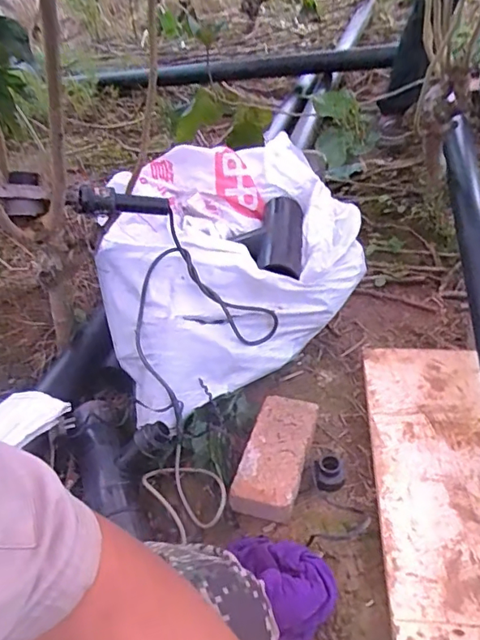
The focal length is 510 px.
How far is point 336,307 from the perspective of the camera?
1046 millimetres

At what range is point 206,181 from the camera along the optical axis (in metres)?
1.20

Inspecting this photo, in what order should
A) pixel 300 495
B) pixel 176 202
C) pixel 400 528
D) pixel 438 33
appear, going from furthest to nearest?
pixel 438 33 > pixel 176 202 > pixel 300 495 > pixel 400 528

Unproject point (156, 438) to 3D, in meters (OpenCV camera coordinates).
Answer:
(-0.147, 0.210, 0.908)

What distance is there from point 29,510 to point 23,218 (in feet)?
2.27

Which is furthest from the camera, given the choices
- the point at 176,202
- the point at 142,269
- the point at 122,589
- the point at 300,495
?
the point at 176,202

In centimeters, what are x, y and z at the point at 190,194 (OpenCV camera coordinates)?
(-11.3, -28.8, 117.9)

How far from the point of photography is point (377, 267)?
55.14 inches

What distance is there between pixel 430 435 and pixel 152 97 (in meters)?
2.10

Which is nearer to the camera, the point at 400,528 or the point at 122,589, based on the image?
the point at 122,589

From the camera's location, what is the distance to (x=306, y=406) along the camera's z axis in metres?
1.02

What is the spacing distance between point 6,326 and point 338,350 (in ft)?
2.79

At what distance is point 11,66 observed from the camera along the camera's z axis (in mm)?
1392

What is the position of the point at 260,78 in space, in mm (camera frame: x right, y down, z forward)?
(106, -1237, 2625)

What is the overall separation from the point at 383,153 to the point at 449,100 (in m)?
0.67

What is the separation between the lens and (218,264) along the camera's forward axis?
3.288 feet

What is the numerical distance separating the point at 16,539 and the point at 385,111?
2.14 m

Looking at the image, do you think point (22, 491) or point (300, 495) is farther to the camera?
point (300, 495)

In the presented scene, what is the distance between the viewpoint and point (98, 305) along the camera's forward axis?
1.33 m

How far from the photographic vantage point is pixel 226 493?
35.19 inches

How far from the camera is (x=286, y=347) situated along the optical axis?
105.6cm

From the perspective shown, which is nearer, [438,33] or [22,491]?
[22,491]

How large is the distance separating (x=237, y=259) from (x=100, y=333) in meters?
0.37
